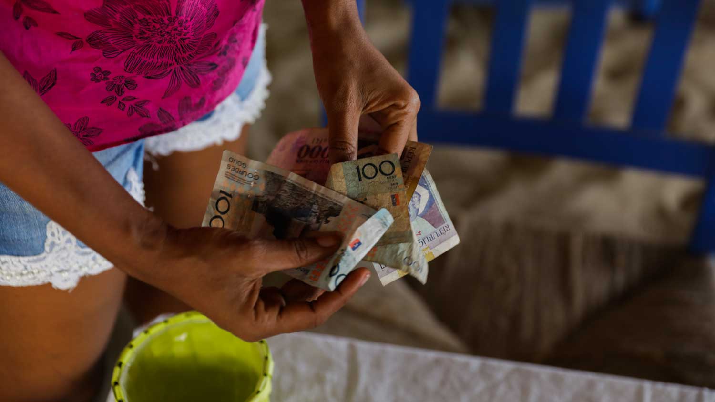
<question>What depth does the camera see the fan of banknotes near (340, 203) at? No need to be exact.</question>
<answer>about 72 cm</answer>
<question>The fan of banknotes near (340, 203) — how long is it? No need to be exact.</question>
<answer>about 18 cm</answer>
